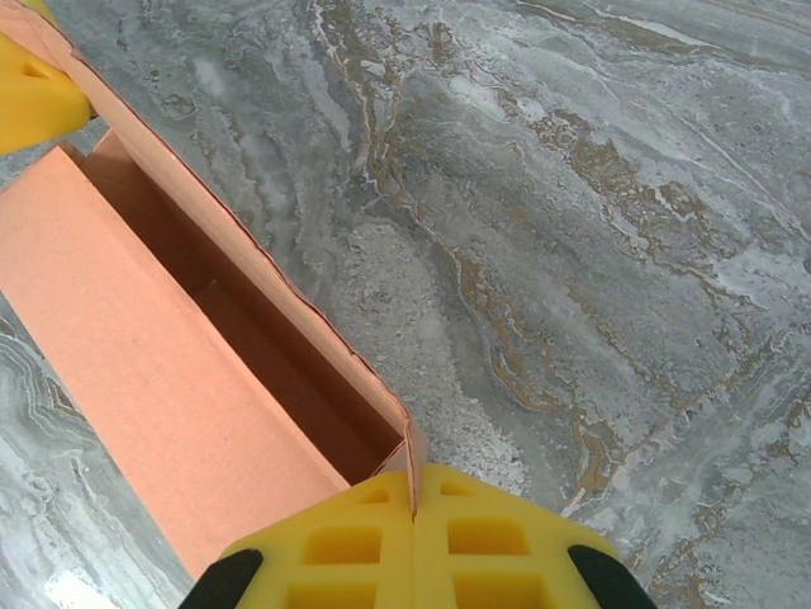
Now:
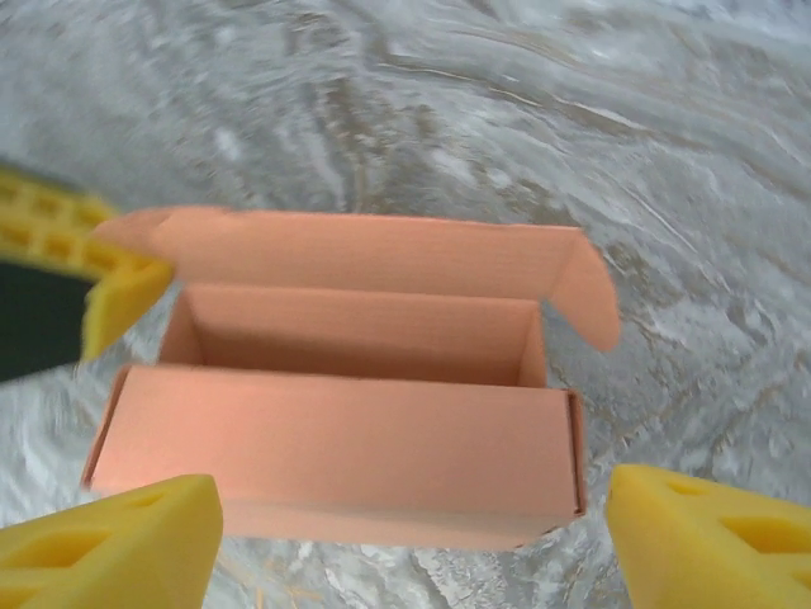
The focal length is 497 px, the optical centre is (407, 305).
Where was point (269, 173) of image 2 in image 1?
[260, 109]
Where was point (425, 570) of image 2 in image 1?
hidden
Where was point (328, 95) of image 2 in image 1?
[325, 14]
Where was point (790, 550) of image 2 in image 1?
on the gripper
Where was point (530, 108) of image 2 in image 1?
[565, 23]
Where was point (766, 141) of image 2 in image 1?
out of view
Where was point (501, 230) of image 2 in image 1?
moved
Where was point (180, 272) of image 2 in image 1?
moved
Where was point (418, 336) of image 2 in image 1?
moved
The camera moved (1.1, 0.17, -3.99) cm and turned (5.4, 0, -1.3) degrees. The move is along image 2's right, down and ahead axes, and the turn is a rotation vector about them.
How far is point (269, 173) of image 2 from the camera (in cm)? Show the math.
Match in image 1: (260, 109)
Lens distortion: small
Corrected for the turn = (260, 109) rotated by (-5.4, 0, 1.3) degrees = (269, 158)
Shift in y = 158 − 173 = -15 px
Pixels from centre = 158 − 305 = -147 px
Depth = (focal length × move down − pixels from centre × move ahead) ÷ shift = (497 × 0.17 − (-147) × (-3.99)) ÷ (-15) = (84.49 − 586.53) ÷ (-15) = -502.04 ÷ (-15) = 33.5 cm
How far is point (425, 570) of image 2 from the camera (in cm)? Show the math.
Match in image 1: hidden, so can't triangulate
Depth ≈ 23.4 cm
